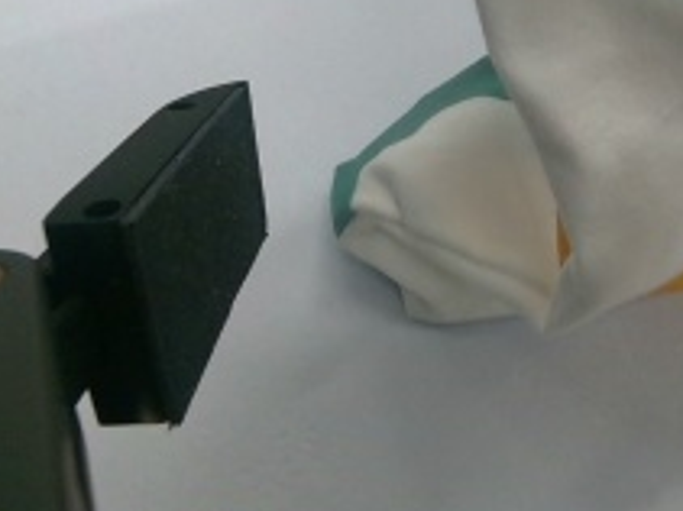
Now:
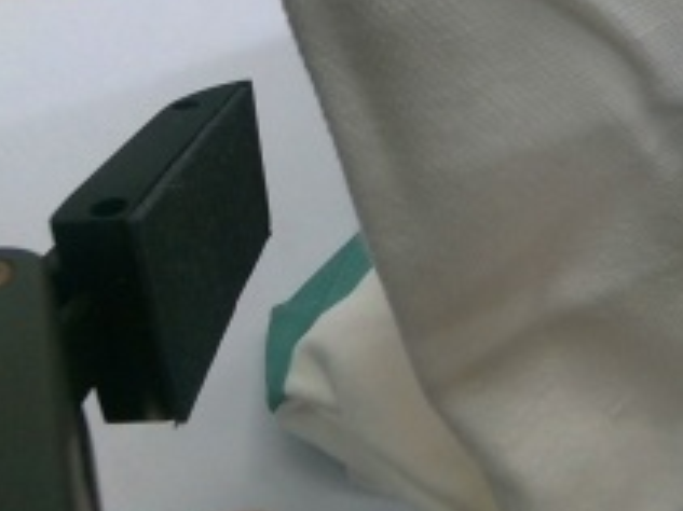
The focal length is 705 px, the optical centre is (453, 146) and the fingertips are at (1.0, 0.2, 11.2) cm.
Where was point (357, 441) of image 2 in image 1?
[421, 241]
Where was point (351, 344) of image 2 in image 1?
[417, 161]
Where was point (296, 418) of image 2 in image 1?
[359, 239]
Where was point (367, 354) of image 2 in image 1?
[433, 165]
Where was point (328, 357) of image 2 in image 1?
[393, 175]
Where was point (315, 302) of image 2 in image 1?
[380, 145]
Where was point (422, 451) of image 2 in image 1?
[490, 233]
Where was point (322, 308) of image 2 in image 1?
[385, 146]
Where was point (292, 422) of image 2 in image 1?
[356, 242]
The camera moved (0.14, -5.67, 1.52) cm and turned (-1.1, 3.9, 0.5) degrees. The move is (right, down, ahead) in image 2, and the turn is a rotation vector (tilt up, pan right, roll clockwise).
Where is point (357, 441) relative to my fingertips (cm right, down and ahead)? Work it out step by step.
Match in image 1: (421, 241)
Lens distortion: small
Corrected for the turn = (421, 241) rotated by (1.1, -3.9, -0.5) degrees = (374, 228)
Parallax in y = 228 - 441 = -213 px
Pixels from centre = 228 - 146 = 82 px
Depth = (focal length * move down - pixels from centre * move ahead) / parallax = (705 * (-5.67) - 82 * 1.52) / (-213) = (-3997.35 - 124.64) / (-213) = -4121.99 / (-213) = 19.4 cm
Right of the camera = (x - centre x) * depth / focal length = (357 - 453) * 19.4 / 705 = -2.6 cm
Down from the camera = (y - centre y) * depth / focal length = (441 - 146) * 19.4 / 705 = 8.1 cm
From the fingertips = (right, down, depth) - fingertips = (-2.6, 8.1, 19.4) - (1.0, 0.2, 11.2) = (-3.6, 7.9, 8.2) cm
Between the fingers? no
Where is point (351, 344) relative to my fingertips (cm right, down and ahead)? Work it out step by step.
Match in image 1: (417, 161)
Lens distortion: small
Corrected for the turn = (417, 161) rotated by (1.1, -3.9, -0.5) degrees = (369, 148)
Parallax in y = 148 - 344 = -196 px
Pixels from centre = 148 - 146 = 2 px
Depth = (focal length * move down - pixels from centre * move ahead) / parallax = (705 * (-5.67) - 2 * 1.52) / (-196) = (-3997.35 - 3.04) / (-196) = -4000.39 / (-196) = 20.4 cm
Right of the camera = (x - centre x) * depth / focal length = (351 - 453) * 20.4 / 705 = -3.0 cm
Down from the camera = (y - centre y) * depth / focal length = (344 - 146) * 20.4 / 705 = 5.7 cm
From the fingertips = (right, down, depth) - fingertips = (-3.0, 5.7, 20.4) - (1.0, 0.2, 11.2) = (-4.0, 5.5, 9.2) cm
Between the fingers? no
